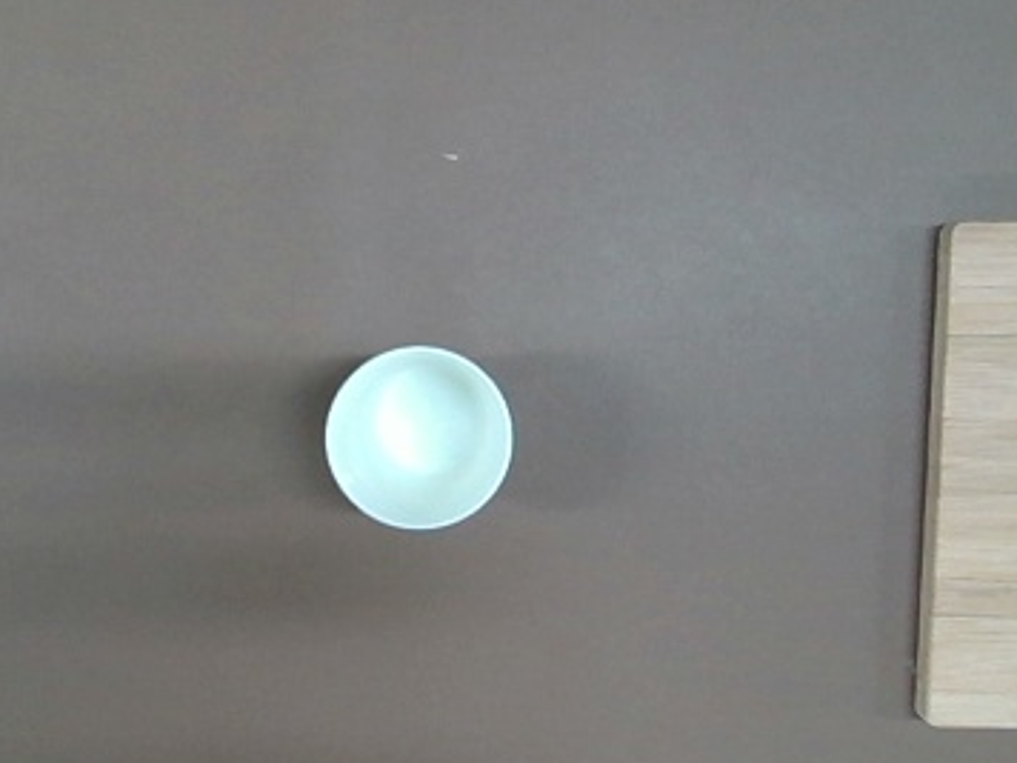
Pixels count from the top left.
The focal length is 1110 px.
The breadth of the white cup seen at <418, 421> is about 77 mm.
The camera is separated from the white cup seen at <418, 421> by 495 mm.
